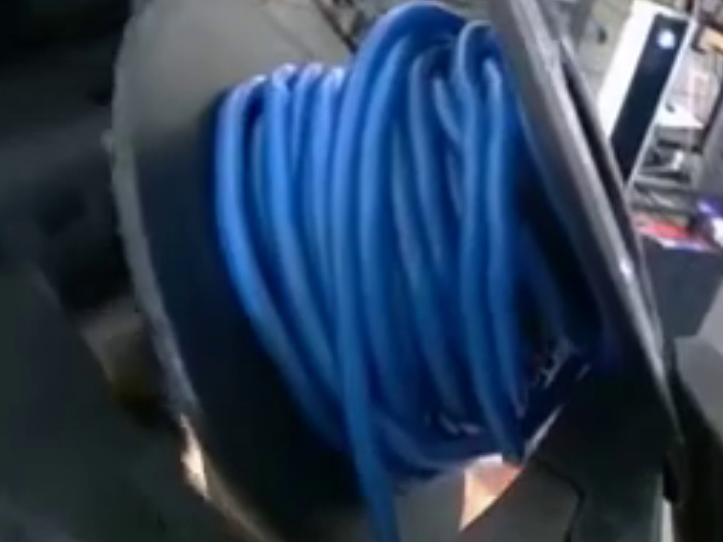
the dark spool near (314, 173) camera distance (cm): 10.7
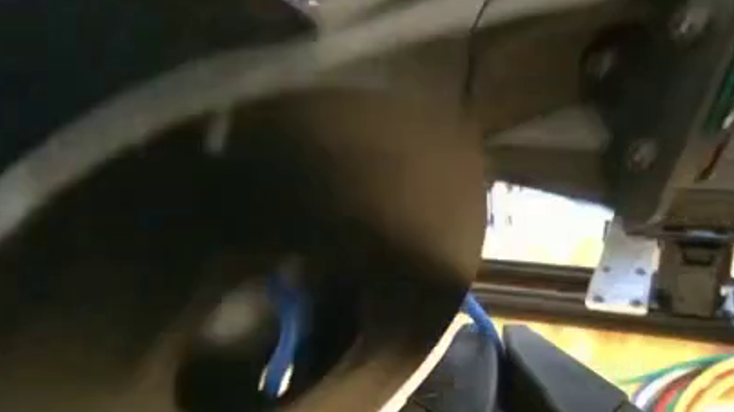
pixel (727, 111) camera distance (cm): 11.2
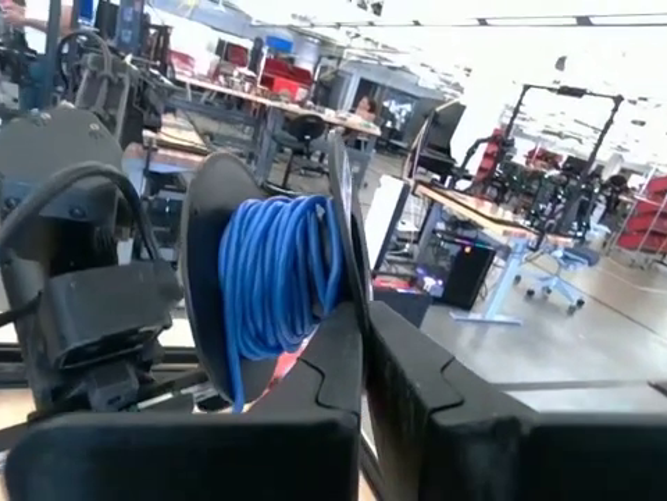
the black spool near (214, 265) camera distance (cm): 12.3
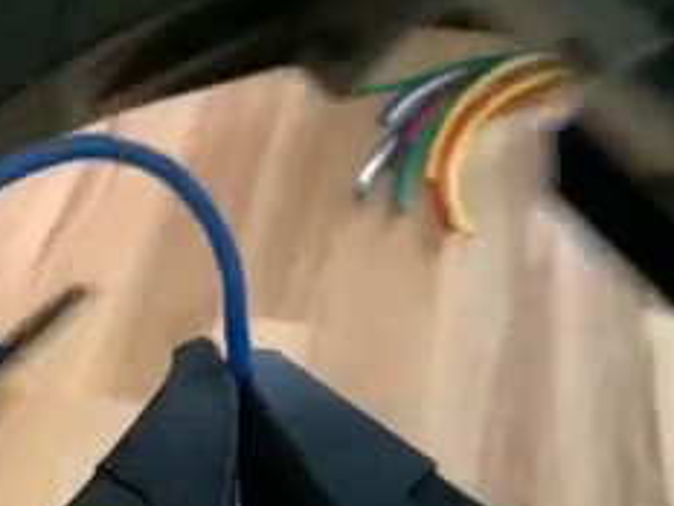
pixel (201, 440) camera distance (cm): 7.9
